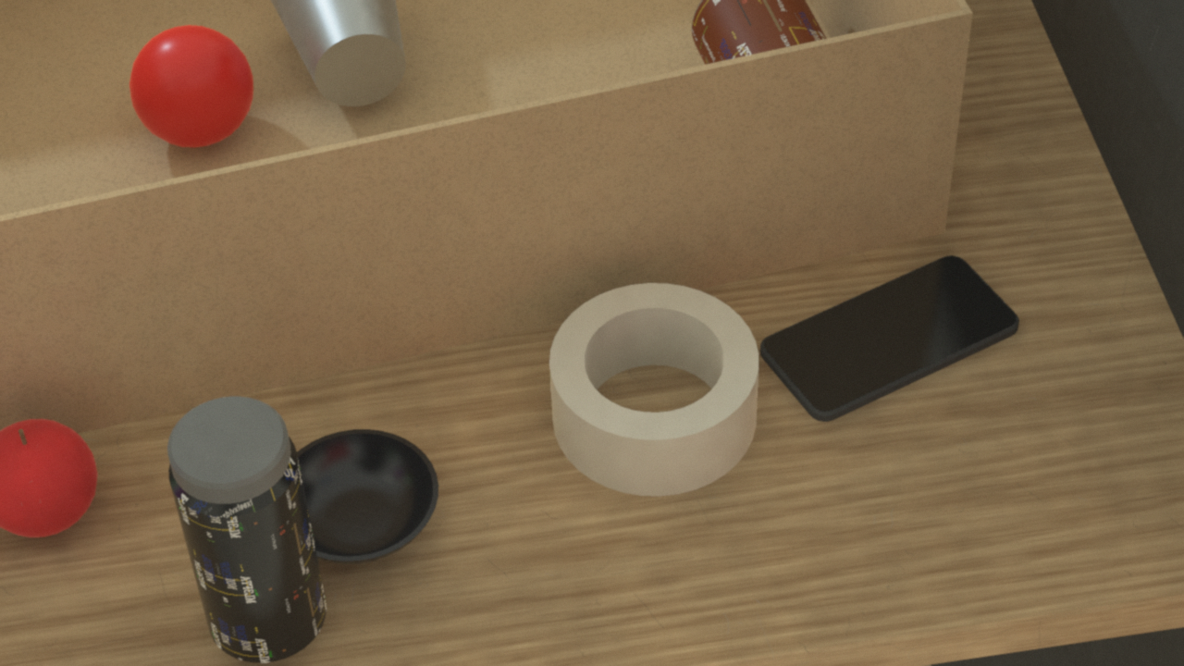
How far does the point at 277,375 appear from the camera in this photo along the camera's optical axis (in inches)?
50.32

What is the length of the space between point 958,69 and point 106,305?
48.4 cm

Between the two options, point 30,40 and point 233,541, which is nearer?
point 233,541

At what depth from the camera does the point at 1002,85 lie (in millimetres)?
1441

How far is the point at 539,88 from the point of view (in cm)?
144.6

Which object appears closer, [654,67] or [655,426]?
[655,426]

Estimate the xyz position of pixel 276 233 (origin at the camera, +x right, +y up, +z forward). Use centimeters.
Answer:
(-16.8, 5.3, 119.9)

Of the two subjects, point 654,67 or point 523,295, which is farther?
point 654,67

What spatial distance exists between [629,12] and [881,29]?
0.31m

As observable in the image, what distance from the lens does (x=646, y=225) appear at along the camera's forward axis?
4.184 feet

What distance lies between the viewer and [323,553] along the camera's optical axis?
1.18 meters

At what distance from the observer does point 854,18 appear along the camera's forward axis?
141.5 cm

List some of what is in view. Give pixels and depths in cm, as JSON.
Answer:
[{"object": "bowl", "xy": [366, 494], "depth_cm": 122.7}, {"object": "phone", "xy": [888, 338], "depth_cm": 128.7}]

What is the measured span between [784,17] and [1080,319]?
0.26 meters

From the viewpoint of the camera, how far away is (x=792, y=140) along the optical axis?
1.26 metres

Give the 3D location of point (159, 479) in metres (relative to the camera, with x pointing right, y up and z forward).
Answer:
(-0.238, -0.081, 1.242)

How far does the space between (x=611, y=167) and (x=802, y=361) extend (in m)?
0.16

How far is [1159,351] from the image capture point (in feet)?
4.22
